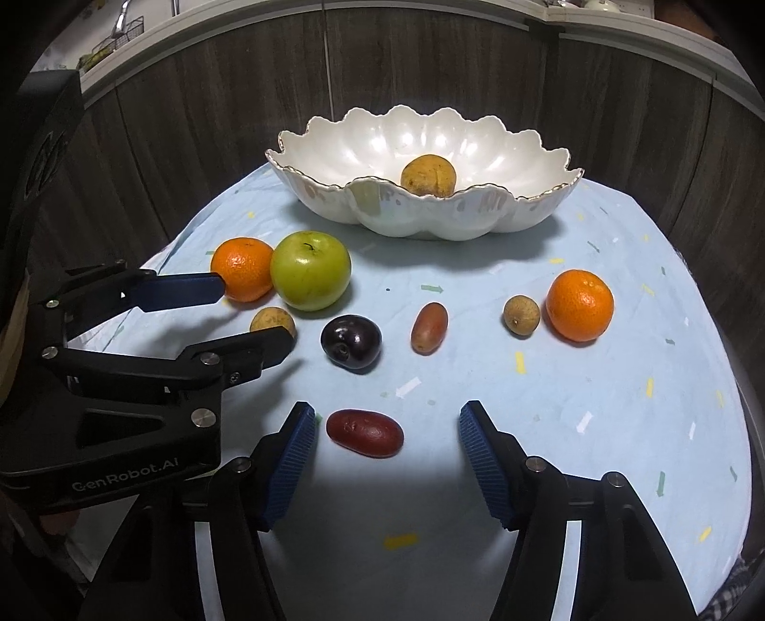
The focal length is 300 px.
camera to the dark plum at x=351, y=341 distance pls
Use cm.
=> 13.6 cm
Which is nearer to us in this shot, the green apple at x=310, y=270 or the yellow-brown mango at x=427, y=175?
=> The green apple
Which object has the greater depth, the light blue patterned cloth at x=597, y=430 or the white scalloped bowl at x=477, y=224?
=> The white scalloped bowl
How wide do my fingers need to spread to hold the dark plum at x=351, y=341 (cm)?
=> 2.9 cm
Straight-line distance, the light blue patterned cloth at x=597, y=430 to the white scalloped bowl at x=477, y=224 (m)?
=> 0.135 m
